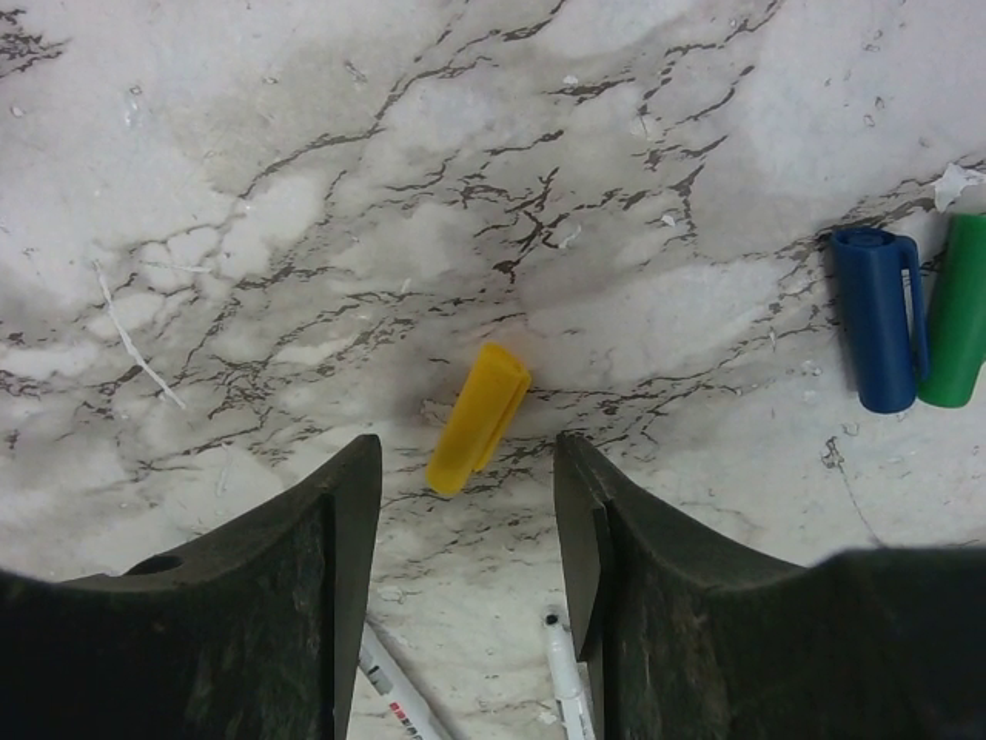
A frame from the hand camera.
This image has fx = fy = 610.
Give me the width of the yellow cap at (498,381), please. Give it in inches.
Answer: 0.5 in
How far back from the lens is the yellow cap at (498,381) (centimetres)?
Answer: 14.4 cm
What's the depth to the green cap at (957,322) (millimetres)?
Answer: 125 mm
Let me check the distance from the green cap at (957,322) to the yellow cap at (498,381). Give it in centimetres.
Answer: 9.8 cm
